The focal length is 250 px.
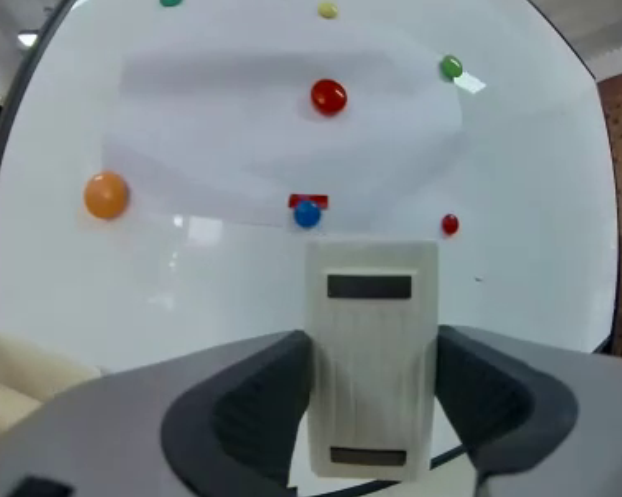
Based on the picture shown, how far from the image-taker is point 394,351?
0.342 feet

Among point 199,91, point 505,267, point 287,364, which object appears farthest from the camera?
point 505,267

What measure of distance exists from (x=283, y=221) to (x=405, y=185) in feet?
0.437

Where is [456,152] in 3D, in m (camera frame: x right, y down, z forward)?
(0.180, -0.119, 0.258)

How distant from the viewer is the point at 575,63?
0.376 meters

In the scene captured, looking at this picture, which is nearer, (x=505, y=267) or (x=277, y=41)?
(x=277, y=41)

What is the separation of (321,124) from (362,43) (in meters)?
0.126

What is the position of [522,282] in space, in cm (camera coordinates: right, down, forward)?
(32.1, 6.7, 30.0)

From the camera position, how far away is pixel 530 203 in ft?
0.992

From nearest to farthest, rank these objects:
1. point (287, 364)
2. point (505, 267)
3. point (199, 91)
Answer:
point (287, 364), point (199, 91), point (505, 267)

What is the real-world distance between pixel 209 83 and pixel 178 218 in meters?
0.121

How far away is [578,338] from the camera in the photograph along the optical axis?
1.231 ft

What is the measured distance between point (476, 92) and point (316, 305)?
0.382m

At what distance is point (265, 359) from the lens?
0.299 ft

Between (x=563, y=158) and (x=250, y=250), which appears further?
(x=563, y=158)

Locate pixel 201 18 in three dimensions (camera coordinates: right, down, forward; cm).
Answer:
(-12.4, -21.7, 18.2)

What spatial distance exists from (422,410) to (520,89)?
54.1cm

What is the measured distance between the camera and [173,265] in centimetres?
19.6

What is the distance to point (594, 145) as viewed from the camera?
0.395m

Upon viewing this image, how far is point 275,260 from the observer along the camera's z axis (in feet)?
0.700

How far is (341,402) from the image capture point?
11.3 centimetres

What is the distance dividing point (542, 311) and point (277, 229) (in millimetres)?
459

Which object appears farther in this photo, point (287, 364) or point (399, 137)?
point (399, 137)
